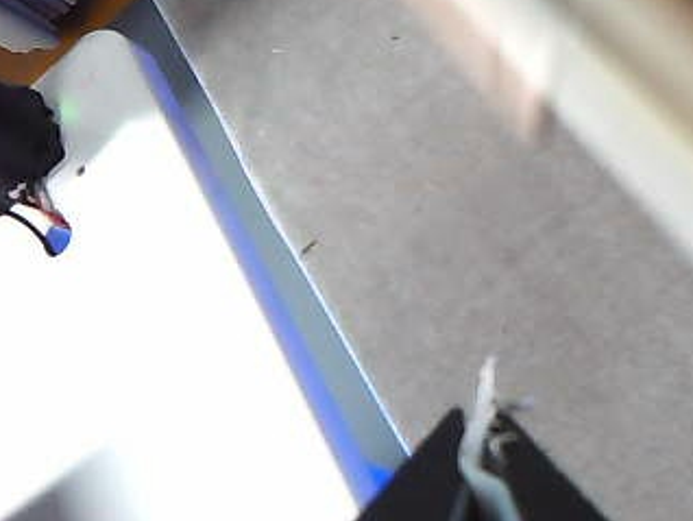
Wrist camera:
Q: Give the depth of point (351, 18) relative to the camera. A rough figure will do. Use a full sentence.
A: In this image, the depth of point (351, 18) is roughly 465 millimeters.
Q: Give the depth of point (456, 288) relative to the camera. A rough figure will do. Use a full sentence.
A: In this image, the depth of point (456, 288) is roughly 394 millimeters.
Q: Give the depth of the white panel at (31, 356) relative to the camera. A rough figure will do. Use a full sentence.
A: In this image, the depth of the white panel at (31, 356) is roughly 526 millimeters.
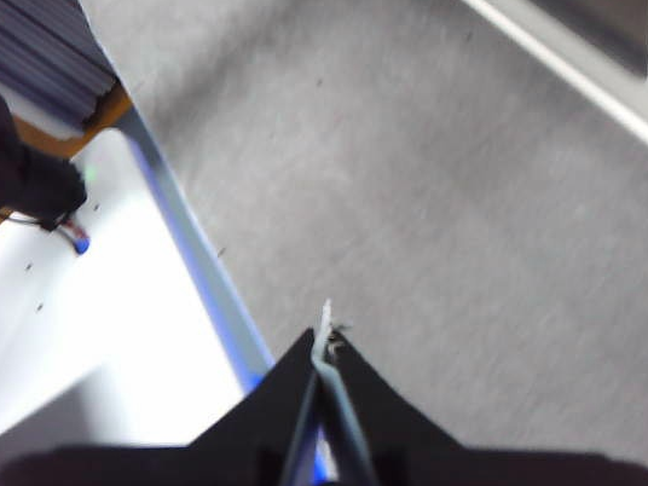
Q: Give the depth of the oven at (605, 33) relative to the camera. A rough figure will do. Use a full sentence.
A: In this image, the depth of the oven at (605, 33) is roughly 256 millimeters.
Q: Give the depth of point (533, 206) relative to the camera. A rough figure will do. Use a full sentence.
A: In this image, the depth of point (533, 206) is roughly 340 millimeters.
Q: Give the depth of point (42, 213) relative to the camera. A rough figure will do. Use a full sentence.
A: In this image, the depth of point (42, 213) is roughly 503 millimeters.
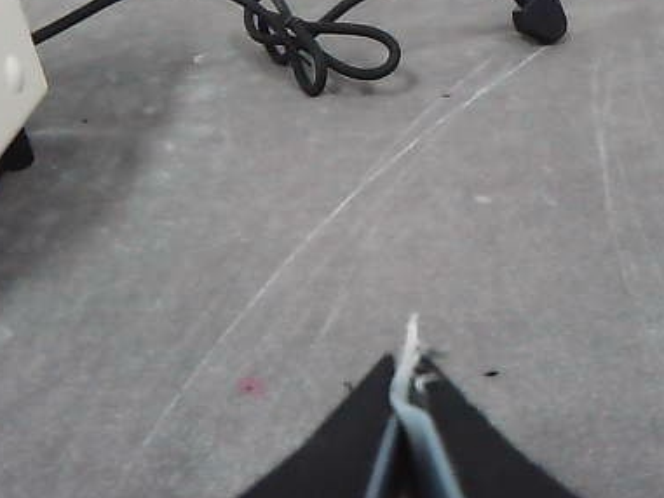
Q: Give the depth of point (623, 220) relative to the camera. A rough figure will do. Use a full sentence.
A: In this image, the depth of point (623, 220) is roughly 350 millimeters.
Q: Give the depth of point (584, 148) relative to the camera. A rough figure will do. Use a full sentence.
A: In this image, the depth of point (584, 148) is roughly 408 millimeters.
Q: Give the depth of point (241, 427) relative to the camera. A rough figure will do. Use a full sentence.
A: In this image, the depth of point (241, 427) is roughly 278 millimeters.
